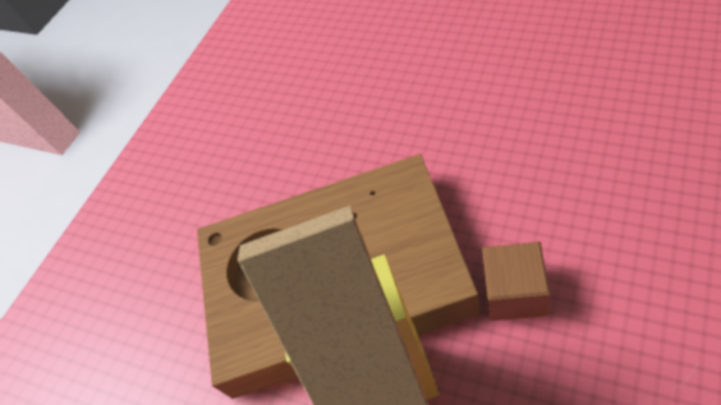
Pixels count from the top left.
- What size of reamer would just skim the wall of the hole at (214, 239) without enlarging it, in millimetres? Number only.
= 10
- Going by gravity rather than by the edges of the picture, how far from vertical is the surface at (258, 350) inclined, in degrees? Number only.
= 90
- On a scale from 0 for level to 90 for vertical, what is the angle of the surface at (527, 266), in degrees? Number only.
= 0
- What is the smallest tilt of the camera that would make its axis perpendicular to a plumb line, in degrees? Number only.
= 54
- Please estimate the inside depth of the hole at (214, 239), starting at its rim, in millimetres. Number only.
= 4
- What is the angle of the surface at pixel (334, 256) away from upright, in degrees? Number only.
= 31
